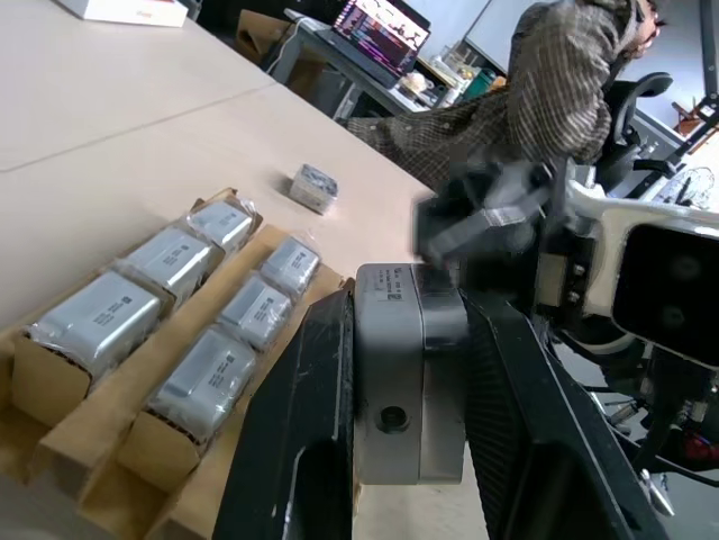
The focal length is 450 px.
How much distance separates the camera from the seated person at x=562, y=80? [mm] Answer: Approximately 798 mm
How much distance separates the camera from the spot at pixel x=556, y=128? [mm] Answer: Approximately 817 mm
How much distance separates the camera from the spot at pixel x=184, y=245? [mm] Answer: Approximately 209 mm
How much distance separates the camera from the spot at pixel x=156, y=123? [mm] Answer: Approximately 375 mm
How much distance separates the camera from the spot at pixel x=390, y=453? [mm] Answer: Approximately 90 mm
